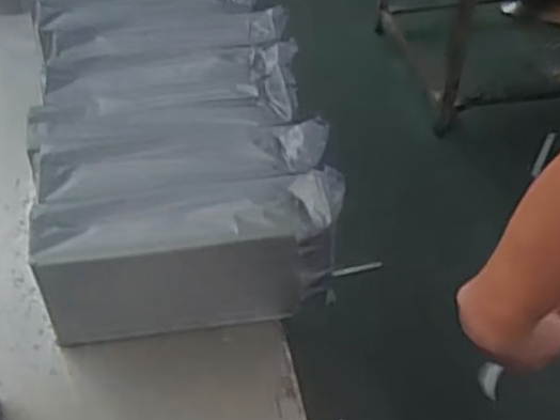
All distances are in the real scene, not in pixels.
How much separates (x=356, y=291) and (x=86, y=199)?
1324mm

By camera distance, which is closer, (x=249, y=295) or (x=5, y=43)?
(x=249, y=295)

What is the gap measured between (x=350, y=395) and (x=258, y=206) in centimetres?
110.1

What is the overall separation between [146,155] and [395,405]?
44.18 inches

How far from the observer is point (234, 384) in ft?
2.397

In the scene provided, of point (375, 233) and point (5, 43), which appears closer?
point (5, 43)

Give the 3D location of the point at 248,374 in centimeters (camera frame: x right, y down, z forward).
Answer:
(-3.2, 16.9, 74.0)

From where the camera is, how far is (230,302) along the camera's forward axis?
0.766m

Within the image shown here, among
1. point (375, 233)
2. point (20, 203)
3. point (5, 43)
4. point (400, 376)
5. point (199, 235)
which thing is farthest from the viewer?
point (375, 233)

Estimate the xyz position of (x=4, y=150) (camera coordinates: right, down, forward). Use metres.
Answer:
(-0.401, -0.088, 1.029)

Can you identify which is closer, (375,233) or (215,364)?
(215,364)

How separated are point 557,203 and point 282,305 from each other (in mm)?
329

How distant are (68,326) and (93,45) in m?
0.416

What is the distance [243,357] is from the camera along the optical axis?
0.756 meters

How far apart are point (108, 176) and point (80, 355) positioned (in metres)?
0.193

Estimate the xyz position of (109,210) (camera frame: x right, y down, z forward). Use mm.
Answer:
(-172, 0, 721)

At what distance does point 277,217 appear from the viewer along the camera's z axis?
0.709 m

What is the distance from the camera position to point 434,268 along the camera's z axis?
2070 mm

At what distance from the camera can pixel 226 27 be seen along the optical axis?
1.007 m

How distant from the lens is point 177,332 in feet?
2.541

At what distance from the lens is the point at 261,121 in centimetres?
84.7

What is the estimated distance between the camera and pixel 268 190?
746 millimetres

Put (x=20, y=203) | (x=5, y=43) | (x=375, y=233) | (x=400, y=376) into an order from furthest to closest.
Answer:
(x=375, y=233) → (x=400, y=376) → (x=5, y=43) → (x=20, y=203)
